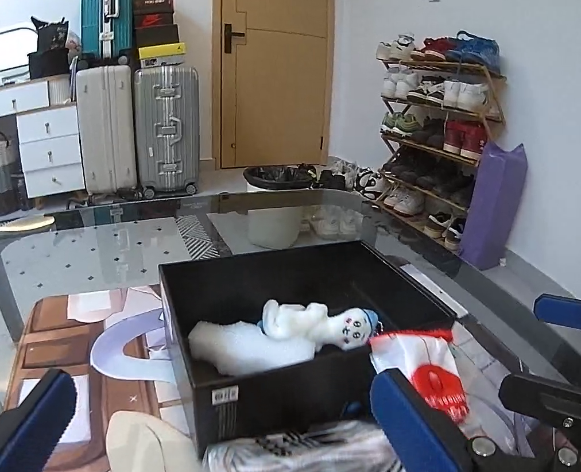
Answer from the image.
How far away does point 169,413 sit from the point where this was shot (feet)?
0.7
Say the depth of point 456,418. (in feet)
0.5
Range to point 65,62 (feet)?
4.7
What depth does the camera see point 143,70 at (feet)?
5.3
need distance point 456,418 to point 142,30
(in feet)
6.8
